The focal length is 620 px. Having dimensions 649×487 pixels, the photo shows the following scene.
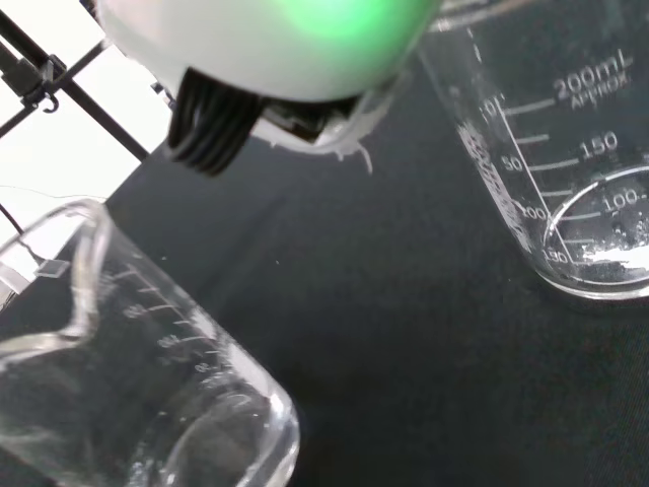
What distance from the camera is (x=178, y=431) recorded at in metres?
0.213

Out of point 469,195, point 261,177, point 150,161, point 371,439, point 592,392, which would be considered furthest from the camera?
point 150,161

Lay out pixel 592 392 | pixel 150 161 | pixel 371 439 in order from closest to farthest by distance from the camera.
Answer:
pixel 592 392, pixel 371 439, pixel 150 161

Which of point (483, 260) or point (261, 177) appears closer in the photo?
point (483, 260)

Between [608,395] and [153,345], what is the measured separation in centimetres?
12.6

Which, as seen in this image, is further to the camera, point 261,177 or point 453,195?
point 261,177

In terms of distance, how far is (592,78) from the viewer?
129mm

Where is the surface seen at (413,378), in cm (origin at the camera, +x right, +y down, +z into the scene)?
(2.8, 4.4, 20.4)

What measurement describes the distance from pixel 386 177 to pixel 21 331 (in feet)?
0.910

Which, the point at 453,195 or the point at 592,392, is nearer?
the point at 592,392

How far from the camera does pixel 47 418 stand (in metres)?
0.165

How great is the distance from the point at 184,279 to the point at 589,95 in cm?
25.5

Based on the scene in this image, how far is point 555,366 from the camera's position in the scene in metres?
0.179

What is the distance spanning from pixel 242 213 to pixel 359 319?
0.145m

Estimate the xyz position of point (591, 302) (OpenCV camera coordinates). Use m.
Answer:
(0.079, 0.018, 0.187)

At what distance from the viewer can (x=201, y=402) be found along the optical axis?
0.204 meters

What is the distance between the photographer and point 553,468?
159 mm

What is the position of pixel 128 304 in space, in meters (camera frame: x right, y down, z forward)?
(-0.054, 0.017, 0.170)

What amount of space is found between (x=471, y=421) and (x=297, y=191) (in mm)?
191

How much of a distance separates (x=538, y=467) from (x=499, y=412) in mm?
20

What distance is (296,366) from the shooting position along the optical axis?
239mm

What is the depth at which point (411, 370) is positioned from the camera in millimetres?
207

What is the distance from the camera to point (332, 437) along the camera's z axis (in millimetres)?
205
